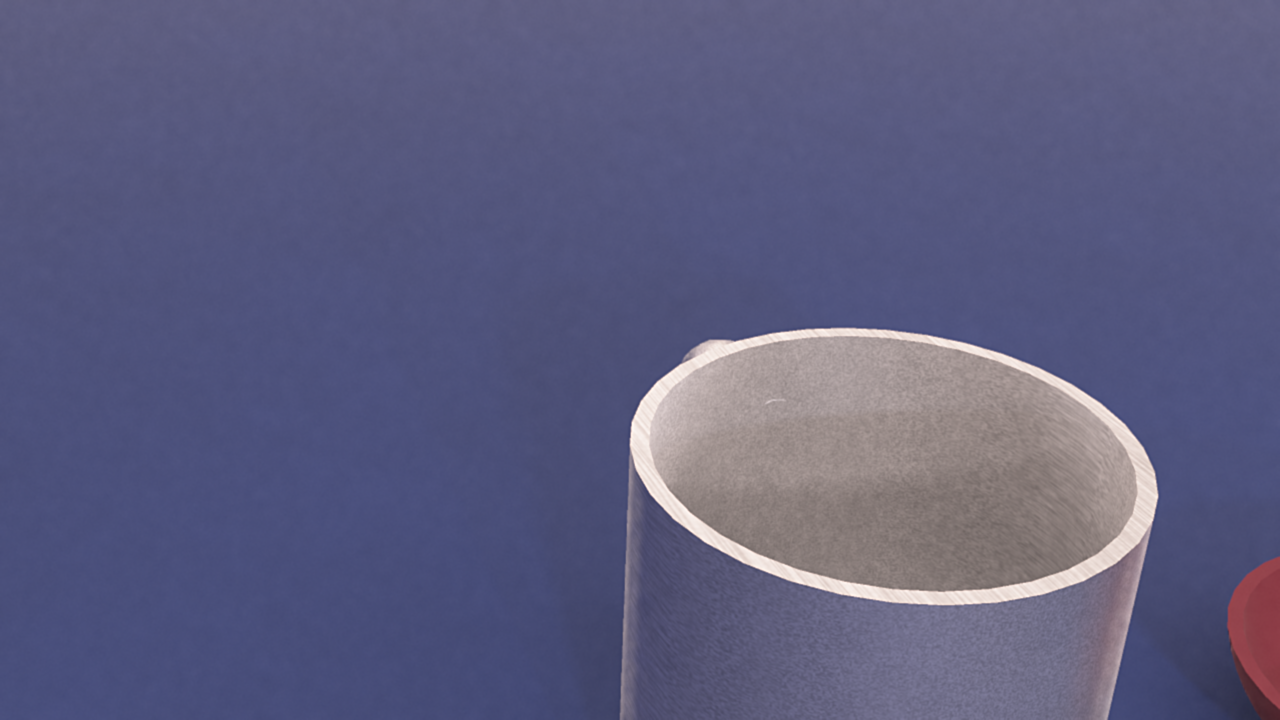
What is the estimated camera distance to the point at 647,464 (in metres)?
0.241

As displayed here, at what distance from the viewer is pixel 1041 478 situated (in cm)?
27.6

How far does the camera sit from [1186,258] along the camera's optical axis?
0.528 m

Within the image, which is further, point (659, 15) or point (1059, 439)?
point (659, 15)

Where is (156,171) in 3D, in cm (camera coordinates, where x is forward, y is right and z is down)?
(56.5, -17.6, -6.9)

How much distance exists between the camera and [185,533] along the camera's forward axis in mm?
365

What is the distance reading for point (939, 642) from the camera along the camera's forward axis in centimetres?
21.4

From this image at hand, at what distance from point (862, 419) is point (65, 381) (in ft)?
0.796

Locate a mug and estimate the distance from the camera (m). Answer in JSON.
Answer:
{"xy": [883, 510], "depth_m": 0.299}

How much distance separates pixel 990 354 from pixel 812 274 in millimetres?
230

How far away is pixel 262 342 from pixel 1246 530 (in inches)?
10.74

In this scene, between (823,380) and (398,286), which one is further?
(398,286)

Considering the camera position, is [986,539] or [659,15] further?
[659,15]

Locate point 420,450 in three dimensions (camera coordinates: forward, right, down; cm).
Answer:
(40.2, -5.7, 2.3)

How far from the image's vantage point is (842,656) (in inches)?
8.57

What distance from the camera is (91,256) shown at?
1.637 feet

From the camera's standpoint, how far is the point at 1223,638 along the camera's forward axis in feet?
1.128

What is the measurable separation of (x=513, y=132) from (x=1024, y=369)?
373 millimetres
